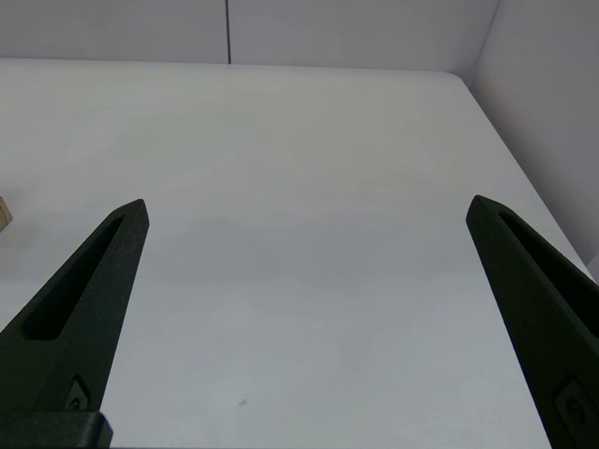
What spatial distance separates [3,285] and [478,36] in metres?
0.70

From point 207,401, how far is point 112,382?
0.218ft

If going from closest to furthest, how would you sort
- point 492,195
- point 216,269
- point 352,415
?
point 352,415, point 216,269, point 492,195

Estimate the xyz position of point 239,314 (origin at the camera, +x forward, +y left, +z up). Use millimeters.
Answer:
(318, 47, -70)

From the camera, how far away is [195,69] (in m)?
0.66

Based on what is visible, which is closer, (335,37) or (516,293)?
(516,293)

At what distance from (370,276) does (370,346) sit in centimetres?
6.7

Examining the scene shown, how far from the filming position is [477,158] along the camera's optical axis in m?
0.51

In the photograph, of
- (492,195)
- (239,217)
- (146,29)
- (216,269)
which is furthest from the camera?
(146,29)

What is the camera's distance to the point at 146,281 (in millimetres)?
334

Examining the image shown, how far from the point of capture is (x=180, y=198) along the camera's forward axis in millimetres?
416

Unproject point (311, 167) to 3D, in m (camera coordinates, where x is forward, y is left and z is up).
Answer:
(0.472, -0.013, 0.065)

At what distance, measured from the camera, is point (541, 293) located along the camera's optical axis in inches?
3.54

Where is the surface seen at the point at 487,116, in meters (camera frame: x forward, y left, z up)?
(0.638, -0.278, 0.161)

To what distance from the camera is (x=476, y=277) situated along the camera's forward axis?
364mm

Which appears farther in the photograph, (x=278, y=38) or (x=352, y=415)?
(x=278, y=38)

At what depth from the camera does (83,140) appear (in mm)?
486

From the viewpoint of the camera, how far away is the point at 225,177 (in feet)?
1.46

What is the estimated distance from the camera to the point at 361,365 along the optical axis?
0.29 meters

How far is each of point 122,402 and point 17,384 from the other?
8.98 inches

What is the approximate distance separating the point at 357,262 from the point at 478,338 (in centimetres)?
11.0

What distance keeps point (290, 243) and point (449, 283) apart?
13.9 cm
